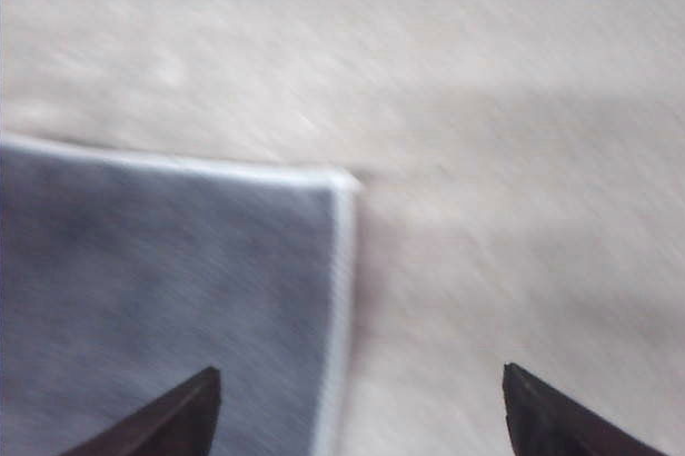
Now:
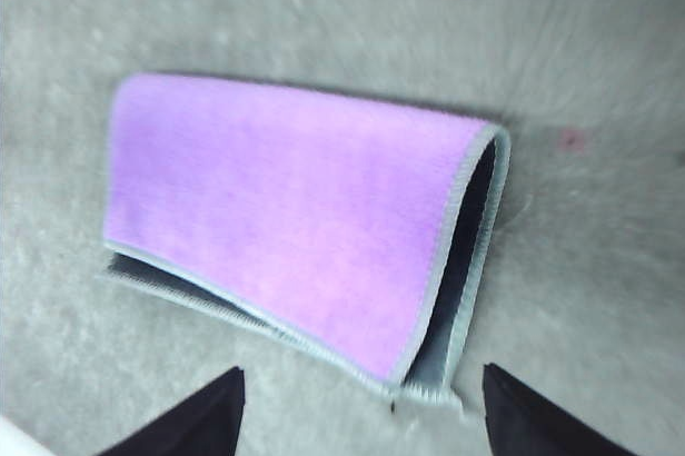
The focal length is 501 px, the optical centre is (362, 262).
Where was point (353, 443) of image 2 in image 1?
out of view
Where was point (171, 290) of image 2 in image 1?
out of view
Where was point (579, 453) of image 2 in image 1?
on the gripper
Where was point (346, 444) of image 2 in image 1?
out of view
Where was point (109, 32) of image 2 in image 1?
out of view
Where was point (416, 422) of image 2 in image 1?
out of view
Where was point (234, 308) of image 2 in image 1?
out of view
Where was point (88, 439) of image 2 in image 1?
out of view
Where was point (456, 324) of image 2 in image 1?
out of view
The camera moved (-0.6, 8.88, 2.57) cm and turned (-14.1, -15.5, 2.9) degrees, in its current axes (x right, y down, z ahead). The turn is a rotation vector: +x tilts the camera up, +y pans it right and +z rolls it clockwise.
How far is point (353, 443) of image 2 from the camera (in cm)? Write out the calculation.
In image 1: out of view, so can't triangulate
Depth by eye ≈ 23.7 cm
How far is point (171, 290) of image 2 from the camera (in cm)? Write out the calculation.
In image 1: out of view, so can't triangulate
Depth by eye ≈ 28.9 cm
